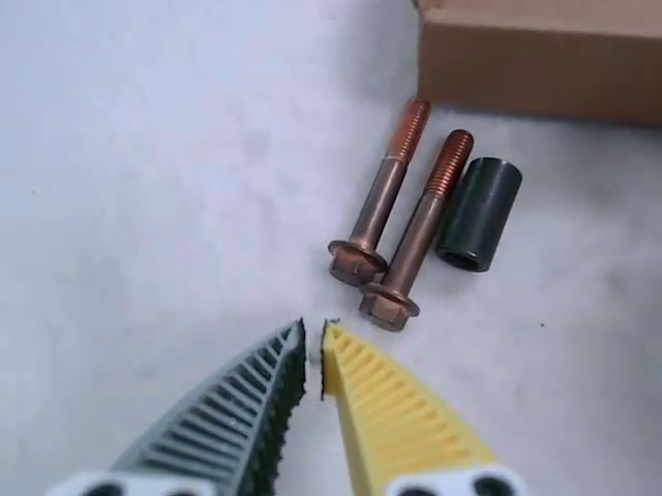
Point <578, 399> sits 14.1cm from the camera.
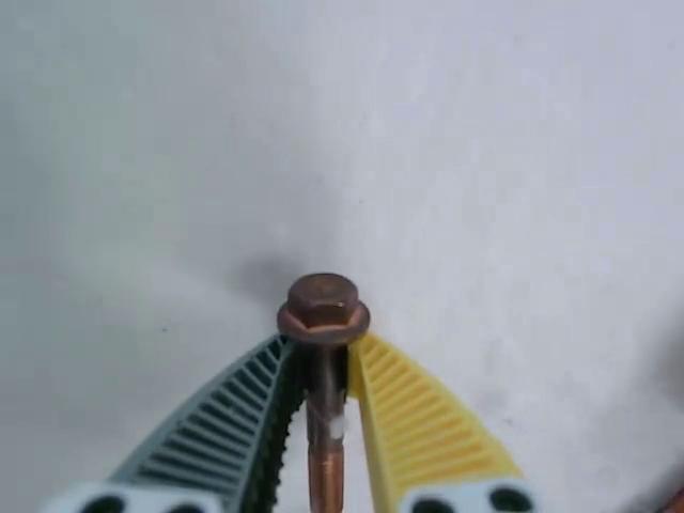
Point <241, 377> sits 10.4cm from the camera.
